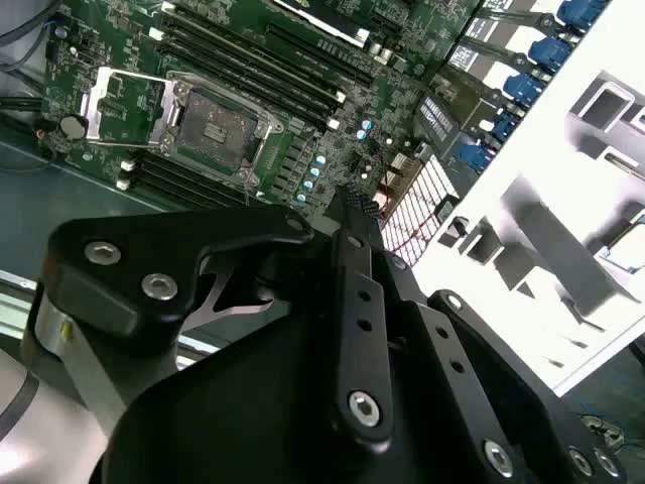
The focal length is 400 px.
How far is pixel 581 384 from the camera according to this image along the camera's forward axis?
1739mm

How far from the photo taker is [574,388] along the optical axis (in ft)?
5.765

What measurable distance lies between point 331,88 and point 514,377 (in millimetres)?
278

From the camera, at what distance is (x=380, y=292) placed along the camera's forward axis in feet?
0.321

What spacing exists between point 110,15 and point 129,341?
32.5 cm

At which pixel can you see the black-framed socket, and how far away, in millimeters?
(217, 125), 341 millimeters

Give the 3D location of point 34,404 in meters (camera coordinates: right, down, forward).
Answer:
(-0.282, 0.163, 0.390)

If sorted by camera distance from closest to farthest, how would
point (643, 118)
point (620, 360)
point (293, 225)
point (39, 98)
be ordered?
1. point (293, 225)
2. point (643, 118)
3. point (39, 98)
4. point (620, 360)

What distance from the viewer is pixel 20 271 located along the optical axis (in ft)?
1.350

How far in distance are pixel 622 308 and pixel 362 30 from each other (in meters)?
0.255

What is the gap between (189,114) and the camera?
335 millimetres

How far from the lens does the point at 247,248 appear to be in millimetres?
100

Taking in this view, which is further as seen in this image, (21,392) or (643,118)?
(21,392)

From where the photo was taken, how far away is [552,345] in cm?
49.4

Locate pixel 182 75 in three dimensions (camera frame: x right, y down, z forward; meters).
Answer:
(-0.111, -0.133, 0.321)

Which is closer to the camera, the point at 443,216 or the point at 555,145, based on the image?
the point at 443,216

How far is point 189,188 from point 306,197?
109mm

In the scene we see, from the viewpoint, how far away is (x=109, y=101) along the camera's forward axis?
0.335 metres
